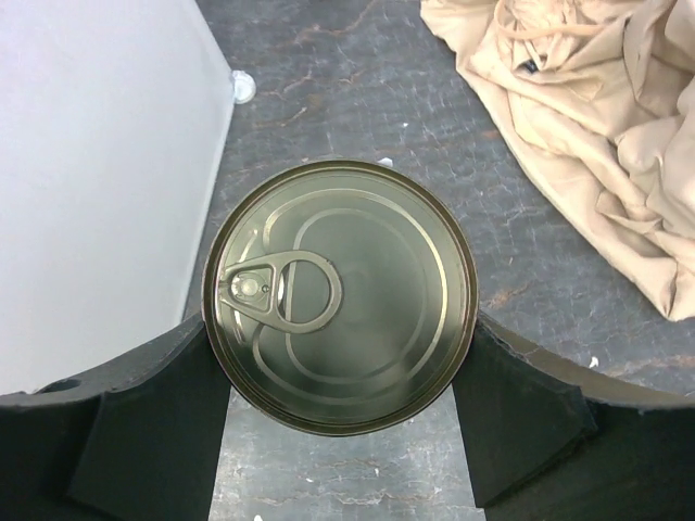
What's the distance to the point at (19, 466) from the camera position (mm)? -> 52
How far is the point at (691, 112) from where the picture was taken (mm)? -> 308
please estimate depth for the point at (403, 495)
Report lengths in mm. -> 361
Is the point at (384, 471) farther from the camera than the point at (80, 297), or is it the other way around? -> point at (384, 471)
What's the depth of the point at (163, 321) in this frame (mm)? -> 376
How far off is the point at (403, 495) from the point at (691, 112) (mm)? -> 375
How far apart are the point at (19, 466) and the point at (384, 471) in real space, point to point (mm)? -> 359
